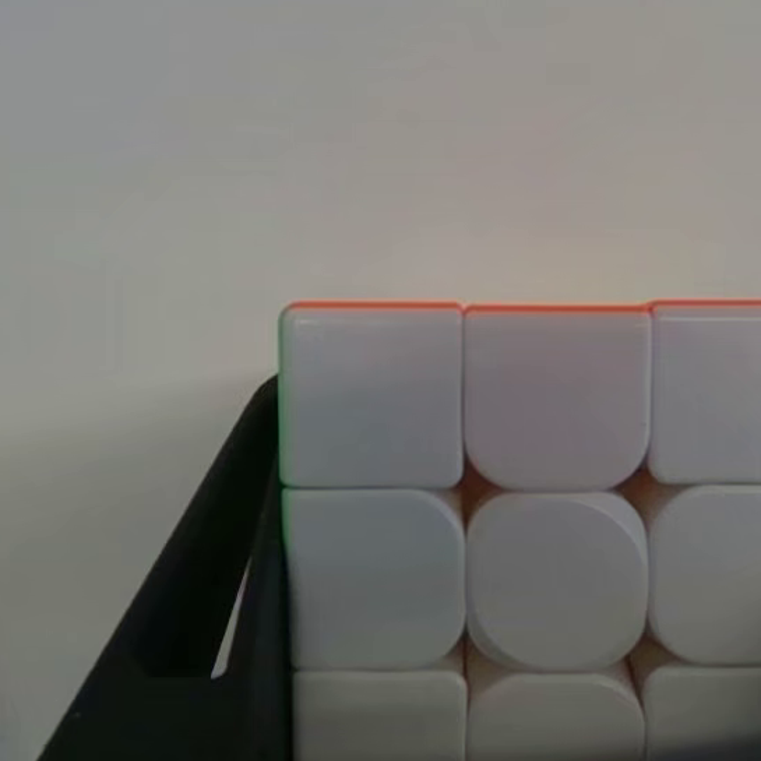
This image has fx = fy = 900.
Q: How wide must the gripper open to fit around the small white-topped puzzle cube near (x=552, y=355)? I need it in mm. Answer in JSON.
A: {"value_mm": 20}
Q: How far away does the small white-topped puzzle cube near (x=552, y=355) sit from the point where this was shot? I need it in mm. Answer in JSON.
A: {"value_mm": 100}
